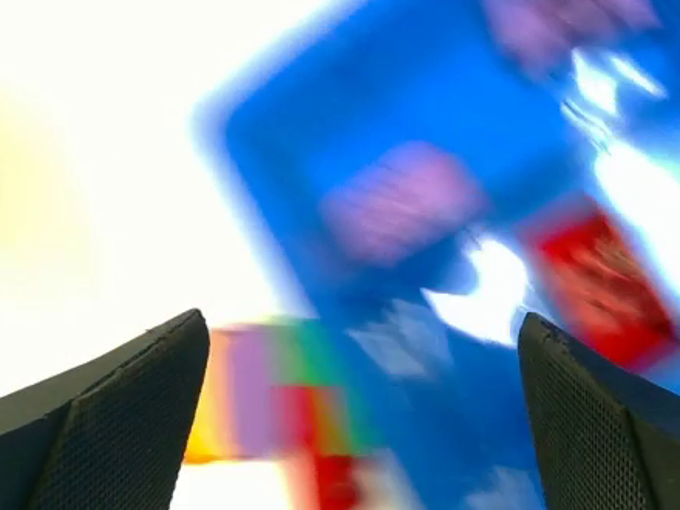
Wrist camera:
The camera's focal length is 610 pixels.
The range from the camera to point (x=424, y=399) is 9.3 inches.
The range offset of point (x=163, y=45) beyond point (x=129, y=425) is 10.3 inches.
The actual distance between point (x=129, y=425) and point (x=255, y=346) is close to 7.2 inches.
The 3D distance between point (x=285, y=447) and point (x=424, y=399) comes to 3.1 inches.
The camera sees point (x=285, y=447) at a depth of 11.0 inches.
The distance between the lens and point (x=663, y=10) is 10.0 inches.
